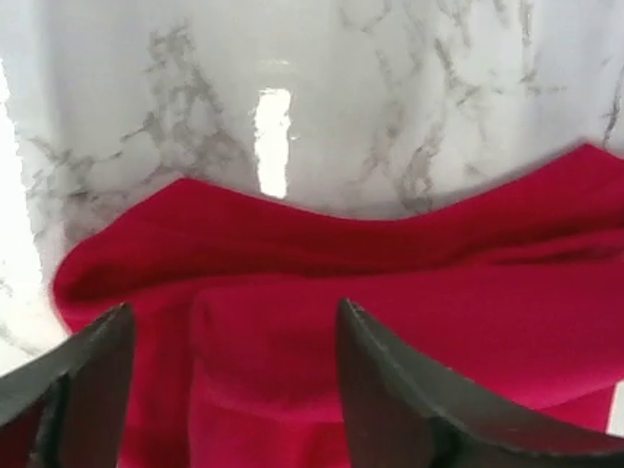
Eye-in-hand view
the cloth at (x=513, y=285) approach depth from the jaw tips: 22 millimetres.
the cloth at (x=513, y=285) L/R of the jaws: Right.
